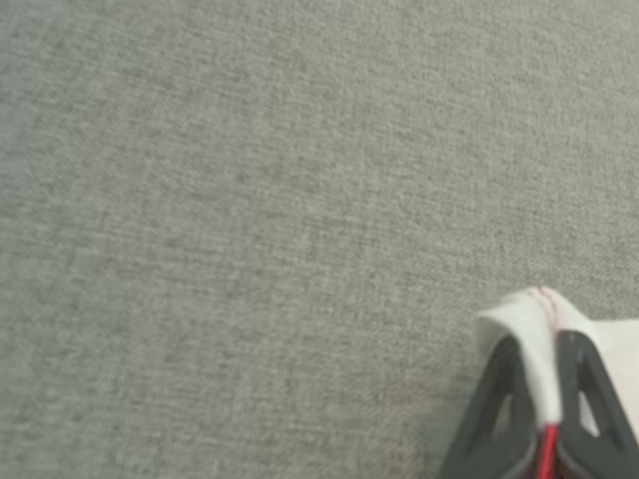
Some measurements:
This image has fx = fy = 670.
Please tell me the depth of pixel (318, 217) as seen from the camera.
The depth is 0.134 m.
From the camera, how far is pixel (368, 144)?
The camera is 0.149 m from pixel (368, 144).
depth of pixel (371, 154)
Pixel (371, 154) sits about 0.148 m away.
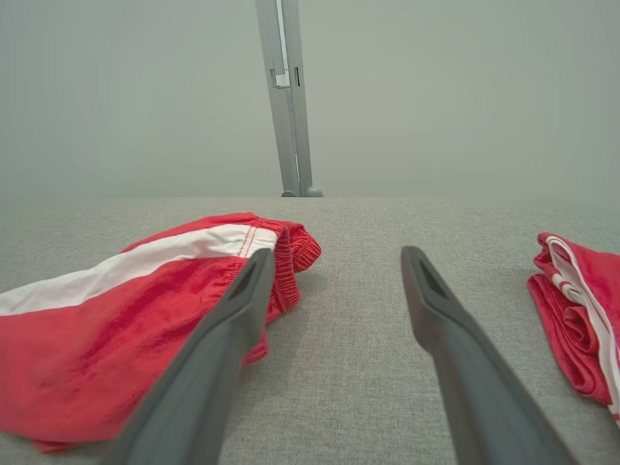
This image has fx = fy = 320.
Please tell me the depth of pixel (324, 172) as seen from the camera.
The depth is 0.747 m.
From the camera, how far is pixel (565, 172)?
The camera is 0.649 m from pixel (565, 172).
depth of pixel (441, 19)
Pixel (441, 19) sits about 0.553 m away.
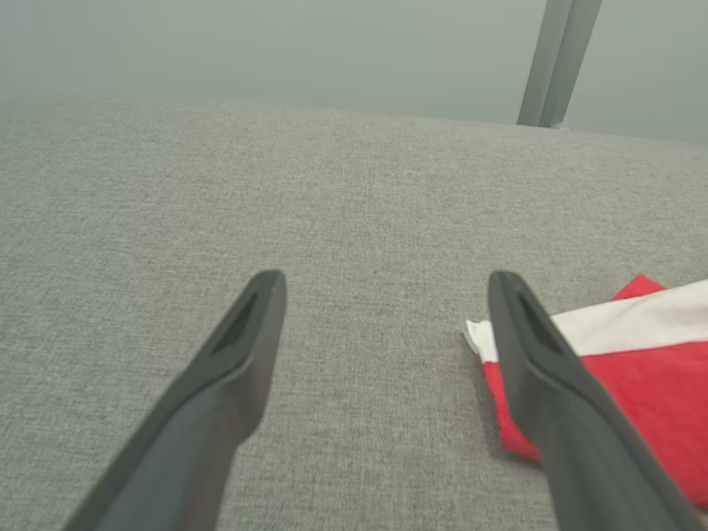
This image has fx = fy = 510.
Please tell me the depth of pixel (470, 59) as seen from the camera.
The depth is 0.657 m.
From the camera, how far is pixel (15, 20)?
The camera is 0.662 m from pixel (15, 20).
depth of pixel (51, 388)
Pixel (51, 388) sits about 0.187 m away.
